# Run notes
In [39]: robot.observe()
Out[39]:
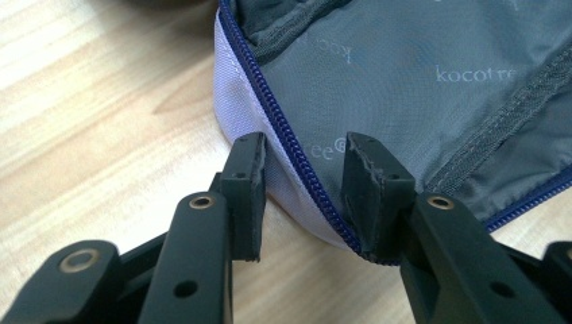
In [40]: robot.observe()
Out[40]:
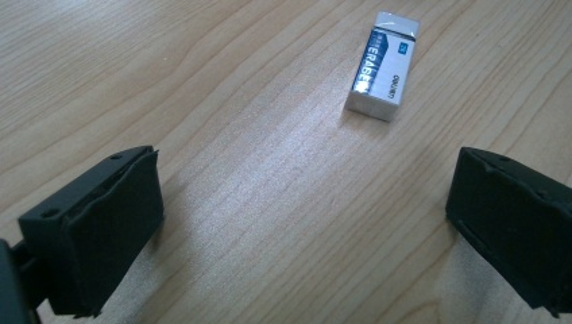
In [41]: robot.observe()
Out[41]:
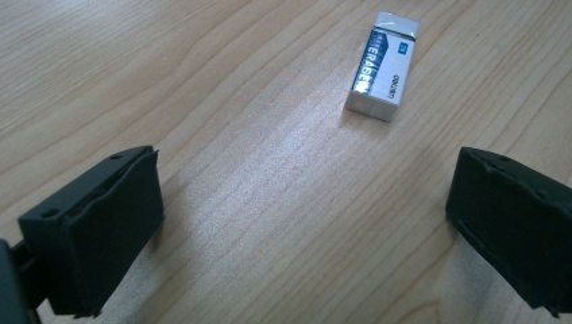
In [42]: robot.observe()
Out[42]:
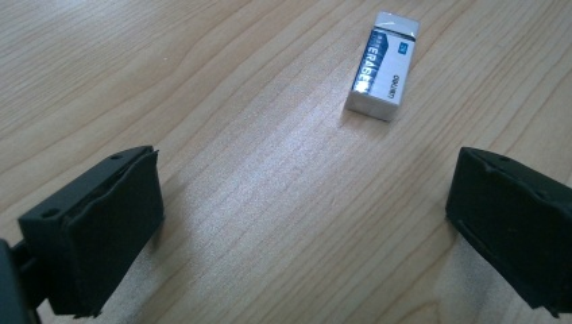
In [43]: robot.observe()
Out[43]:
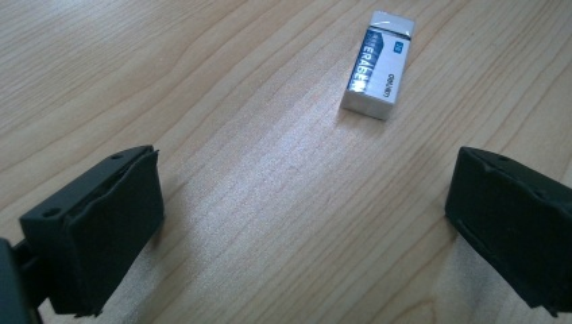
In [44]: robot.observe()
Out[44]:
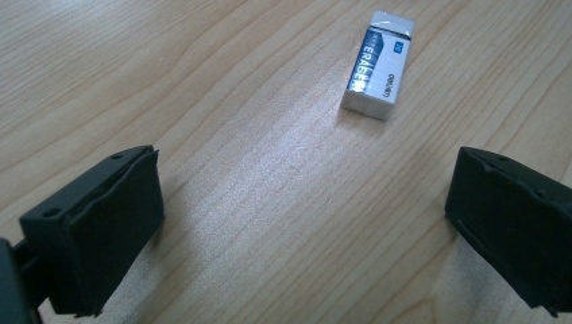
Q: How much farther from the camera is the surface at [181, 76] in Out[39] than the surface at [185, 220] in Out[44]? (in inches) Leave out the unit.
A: 1.3
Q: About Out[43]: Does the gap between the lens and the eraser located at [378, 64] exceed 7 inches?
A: No.
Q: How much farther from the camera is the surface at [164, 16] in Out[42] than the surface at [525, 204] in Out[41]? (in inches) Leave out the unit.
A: 2.6
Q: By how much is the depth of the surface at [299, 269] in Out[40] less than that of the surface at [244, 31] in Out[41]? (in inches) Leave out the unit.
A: 1.4
